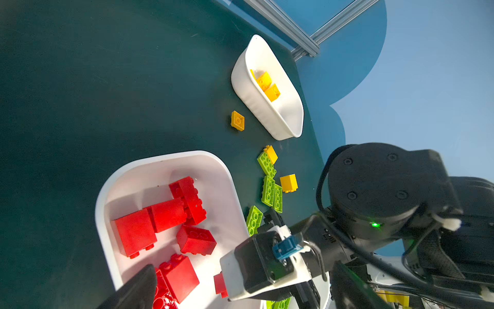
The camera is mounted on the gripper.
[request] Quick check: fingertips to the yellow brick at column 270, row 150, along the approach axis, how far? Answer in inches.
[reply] 13.7 in
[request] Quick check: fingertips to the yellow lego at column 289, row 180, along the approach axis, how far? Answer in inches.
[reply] 13.2 in
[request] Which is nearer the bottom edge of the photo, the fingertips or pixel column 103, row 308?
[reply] pixel column 103, row 308
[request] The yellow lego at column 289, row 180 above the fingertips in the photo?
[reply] yes
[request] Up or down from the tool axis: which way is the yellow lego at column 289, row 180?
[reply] down
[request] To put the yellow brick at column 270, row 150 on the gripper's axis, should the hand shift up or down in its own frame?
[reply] down
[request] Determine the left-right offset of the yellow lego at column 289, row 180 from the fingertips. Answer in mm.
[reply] 124 mm to the right
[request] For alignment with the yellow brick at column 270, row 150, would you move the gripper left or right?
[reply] right
